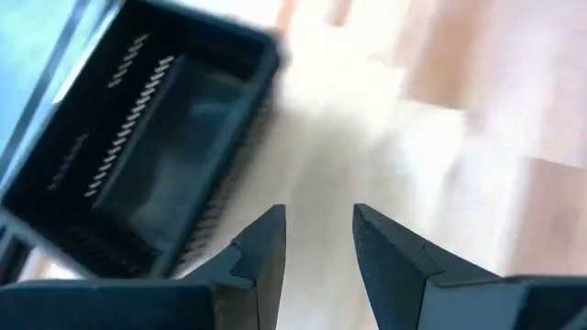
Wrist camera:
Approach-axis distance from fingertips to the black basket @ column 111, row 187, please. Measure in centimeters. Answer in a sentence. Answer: Projected onto the approach axis, the distance from the fingertips to the black basket @ column 111, row 187 comes to 9.9 cm.
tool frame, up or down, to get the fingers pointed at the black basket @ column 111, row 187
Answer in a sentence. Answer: In the gripper's frame, pointing straight at the black basket @ column 111, row 187 requires the gripper to move down.
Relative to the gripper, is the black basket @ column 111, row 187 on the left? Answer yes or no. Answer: yes
